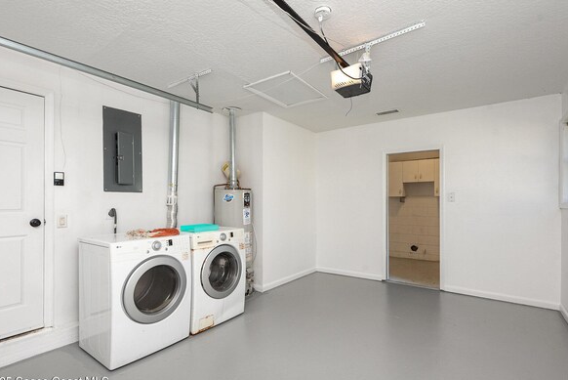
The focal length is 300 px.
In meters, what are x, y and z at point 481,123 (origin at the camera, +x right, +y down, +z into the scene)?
(2.46, -0.82, 3.64)

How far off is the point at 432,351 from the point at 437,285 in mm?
1952

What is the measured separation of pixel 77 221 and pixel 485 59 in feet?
12.4

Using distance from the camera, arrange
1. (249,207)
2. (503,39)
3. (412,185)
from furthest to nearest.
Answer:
(412,185) → (249,207) → (503,39)

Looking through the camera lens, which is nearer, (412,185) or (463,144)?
(463,144)

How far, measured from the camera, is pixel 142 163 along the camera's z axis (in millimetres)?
3140

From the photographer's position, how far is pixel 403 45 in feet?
7.31

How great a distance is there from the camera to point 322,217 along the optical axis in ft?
16.3

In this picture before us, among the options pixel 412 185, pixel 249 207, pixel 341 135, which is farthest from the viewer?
pixel 412 185

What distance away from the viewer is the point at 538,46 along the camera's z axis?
2236 mm

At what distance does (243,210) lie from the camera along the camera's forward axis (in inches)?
144

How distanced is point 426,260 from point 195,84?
208 inches

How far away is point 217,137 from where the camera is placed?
400 centimetres

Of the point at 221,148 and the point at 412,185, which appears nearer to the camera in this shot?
the point at 221,148

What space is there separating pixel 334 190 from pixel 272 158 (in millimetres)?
1307

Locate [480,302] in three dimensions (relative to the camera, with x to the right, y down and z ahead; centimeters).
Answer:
(232, 132, 344)

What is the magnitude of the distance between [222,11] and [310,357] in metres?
2.52

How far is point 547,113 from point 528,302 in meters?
2.15

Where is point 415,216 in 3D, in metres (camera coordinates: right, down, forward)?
(2.72, 0.55, 6.08)

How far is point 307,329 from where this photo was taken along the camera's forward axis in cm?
276

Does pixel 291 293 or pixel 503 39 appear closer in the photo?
pixel 503 39

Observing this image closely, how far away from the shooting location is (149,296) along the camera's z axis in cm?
254

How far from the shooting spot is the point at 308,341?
2.53 m
